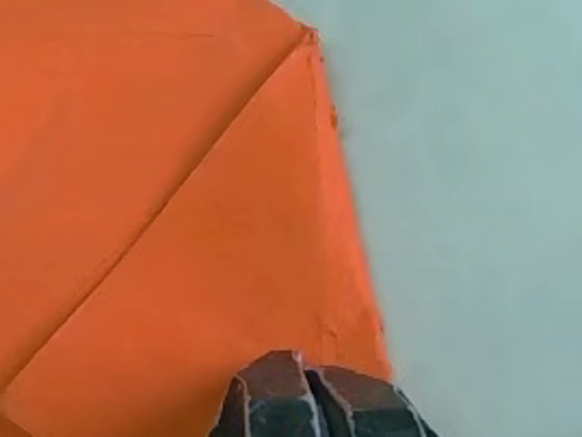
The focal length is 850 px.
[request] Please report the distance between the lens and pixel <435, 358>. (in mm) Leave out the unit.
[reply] 111
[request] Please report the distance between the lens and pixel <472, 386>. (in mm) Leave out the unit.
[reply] 109
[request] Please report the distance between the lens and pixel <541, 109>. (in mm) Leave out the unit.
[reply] 133
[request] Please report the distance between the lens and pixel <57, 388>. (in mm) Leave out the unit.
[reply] 99
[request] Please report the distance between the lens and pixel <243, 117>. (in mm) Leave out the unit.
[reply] 121
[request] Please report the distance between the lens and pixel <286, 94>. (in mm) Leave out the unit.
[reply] 124
